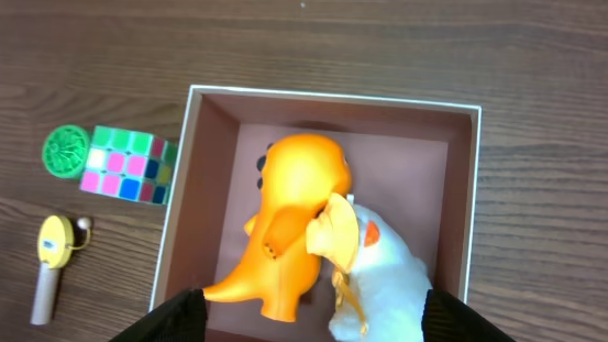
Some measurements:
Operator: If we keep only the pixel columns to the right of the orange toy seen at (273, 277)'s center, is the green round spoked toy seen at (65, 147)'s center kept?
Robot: no
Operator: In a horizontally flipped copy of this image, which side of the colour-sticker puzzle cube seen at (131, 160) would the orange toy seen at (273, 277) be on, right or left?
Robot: left
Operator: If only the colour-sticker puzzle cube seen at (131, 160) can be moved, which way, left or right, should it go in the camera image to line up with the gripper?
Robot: right
